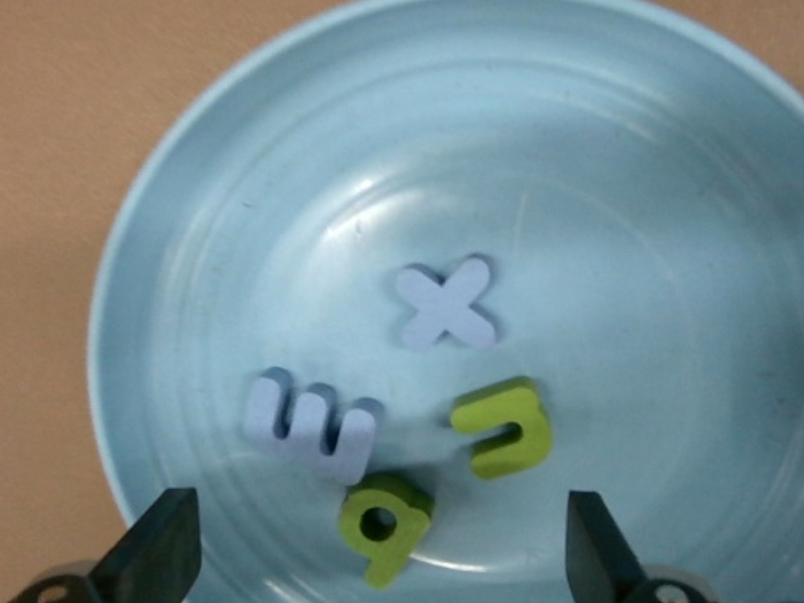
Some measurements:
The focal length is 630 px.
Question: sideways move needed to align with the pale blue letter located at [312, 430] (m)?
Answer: left: 0.02

